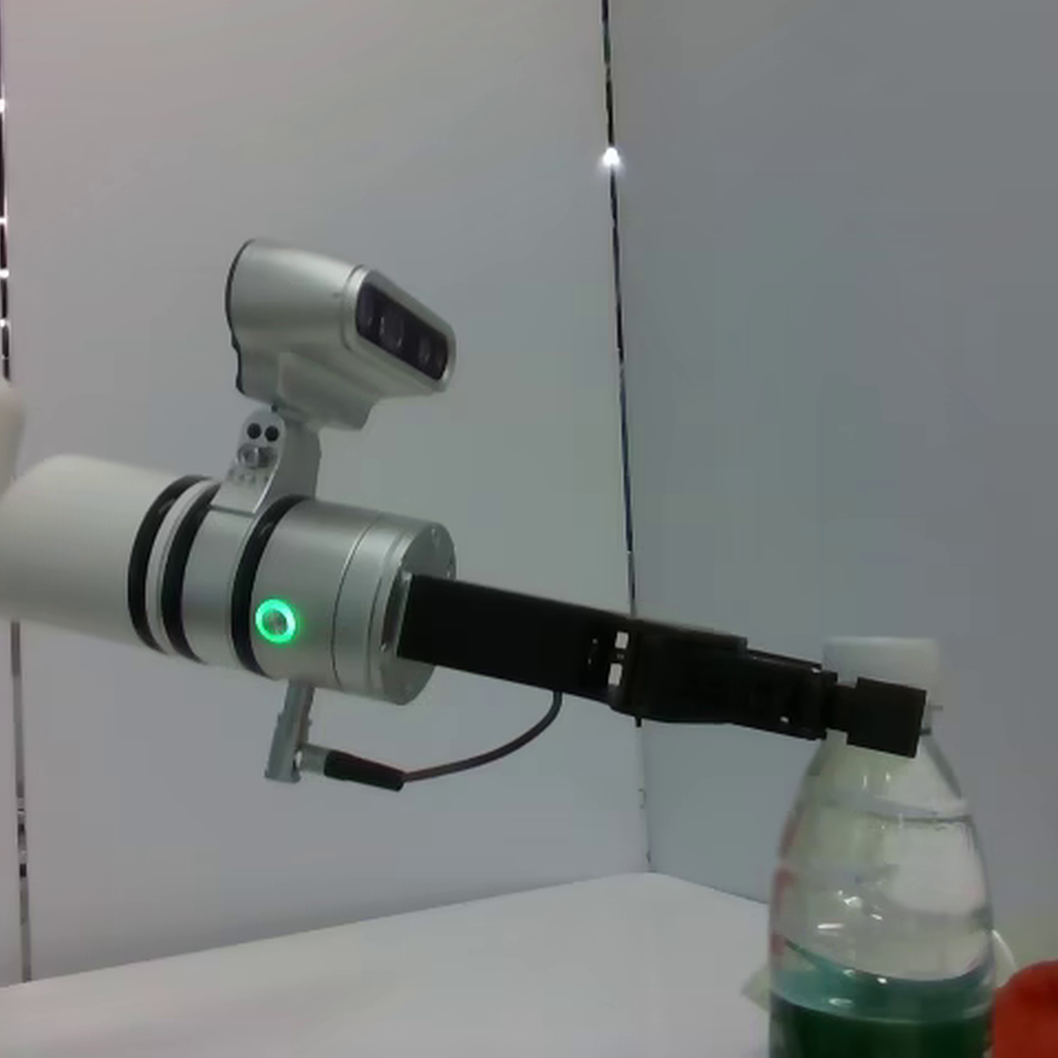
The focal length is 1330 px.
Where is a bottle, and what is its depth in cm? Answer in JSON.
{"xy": [884, 924], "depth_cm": 33.8}
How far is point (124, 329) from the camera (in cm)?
80.8
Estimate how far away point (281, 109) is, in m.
0.857
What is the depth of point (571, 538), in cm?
93.3
